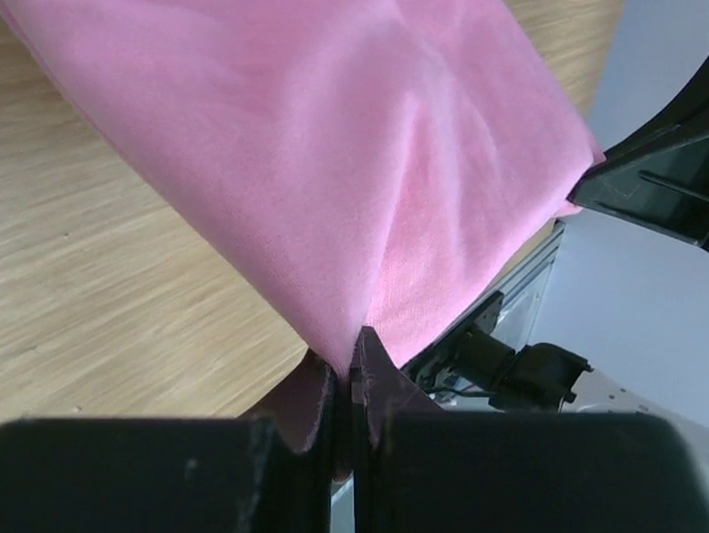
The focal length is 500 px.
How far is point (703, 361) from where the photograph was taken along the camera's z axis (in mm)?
738

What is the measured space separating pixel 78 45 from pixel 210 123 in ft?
0.128

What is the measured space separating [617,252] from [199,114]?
29.69 inches

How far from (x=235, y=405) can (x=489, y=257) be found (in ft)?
0.717

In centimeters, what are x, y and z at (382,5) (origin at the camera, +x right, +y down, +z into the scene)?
(1.1, -10.4, 19.9)

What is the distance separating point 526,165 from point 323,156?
103 millimetres

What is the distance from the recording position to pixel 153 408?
28.3 centimetres

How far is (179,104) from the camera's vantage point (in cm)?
15.0

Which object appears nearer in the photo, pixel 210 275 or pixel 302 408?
pixel 302 408

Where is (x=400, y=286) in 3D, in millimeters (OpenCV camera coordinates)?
(17, 7, 184)

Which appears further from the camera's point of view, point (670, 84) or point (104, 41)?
point (670, 84)

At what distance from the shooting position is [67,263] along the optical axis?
0.209 metres

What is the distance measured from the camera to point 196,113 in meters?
0.152

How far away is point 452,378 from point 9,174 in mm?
548

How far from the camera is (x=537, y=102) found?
240 mm

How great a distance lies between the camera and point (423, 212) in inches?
7.25

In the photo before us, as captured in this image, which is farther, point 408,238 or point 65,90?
point 408,238

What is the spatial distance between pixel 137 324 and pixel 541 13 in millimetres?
418

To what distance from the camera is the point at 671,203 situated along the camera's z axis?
266 mm

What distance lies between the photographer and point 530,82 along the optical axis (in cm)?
24.2

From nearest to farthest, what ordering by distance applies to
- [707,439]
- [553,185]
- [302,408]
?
[302,408]
[553,185]
[707,439]

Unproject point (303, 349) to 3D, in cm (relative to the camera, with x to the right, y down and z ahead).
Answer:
(-3.8, 6.2, 37.6)

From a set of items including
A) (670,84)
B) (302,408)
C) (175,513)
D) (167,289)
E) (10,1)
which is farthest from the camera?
(670,84)
